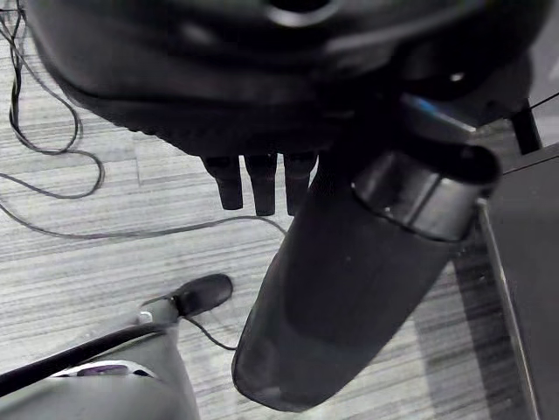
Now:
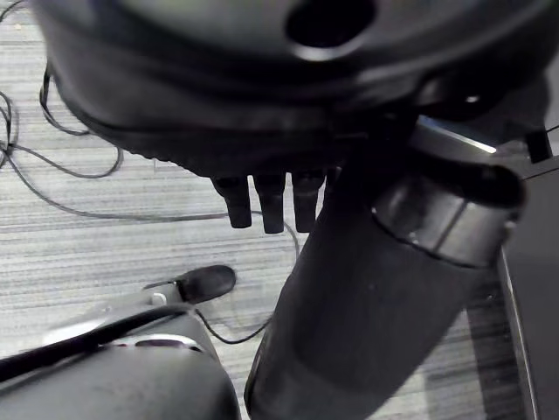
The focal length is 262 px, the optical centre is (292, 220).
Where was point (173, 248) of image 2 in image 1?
[167, 262]
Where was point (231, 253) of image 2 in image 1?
[227, 261]
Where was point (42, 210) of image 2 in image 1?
[27, 236]
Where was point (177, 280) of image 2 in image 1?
[173, 294]
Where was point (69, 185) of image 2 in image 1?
[52, 208]
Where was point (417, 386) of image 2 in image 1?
[419, 371]
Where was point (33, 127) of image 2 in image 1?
[7, 151]
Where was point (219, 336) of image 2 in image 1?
[223, 344]
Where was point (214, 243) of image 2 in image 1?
[208, 253]
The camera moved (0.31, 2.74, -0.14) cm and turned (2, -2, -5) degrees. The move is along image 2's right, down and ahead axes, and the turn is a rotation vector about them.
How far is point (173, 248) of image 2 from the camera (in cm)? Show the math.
Match in image 1: (167, 262)
Lens distortion: small
With the camera's turn undone = (167, 262) rotated by (-2, 2, 5) degrees = (174, 260)
Shift in y = 260 − 248 = 12 px
Pixels from centre = 260 − 220 = 40 px
Depth = (focal length × move down − pixels from centre × move ahead) / shift = (262 × 2.74 − 40 × (-0.14)) / 12 = (717.88 − (-5.6)) / 12 = 723.48 / 12 = 60.3 cm
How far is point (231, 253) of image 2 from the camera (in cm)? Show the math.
Match in image 1: (227, 261)
Lens distortion: small
With the camera's turn undone = (227, 261) rotated by (-2, 2, 5) degrees = (233, 265)
Shift in y = 265 − 253 = 12 px
Pixels from centre = 265 − 220 = 45 px
Depth = (focal length × move down − pixels from centre × move ahead) / shift = (262 × 2.74 − 45 × (-0.14)) / 12 = (717.88 − (-6.3)) / 12 = 724.18 / 12 = 60.3 cm
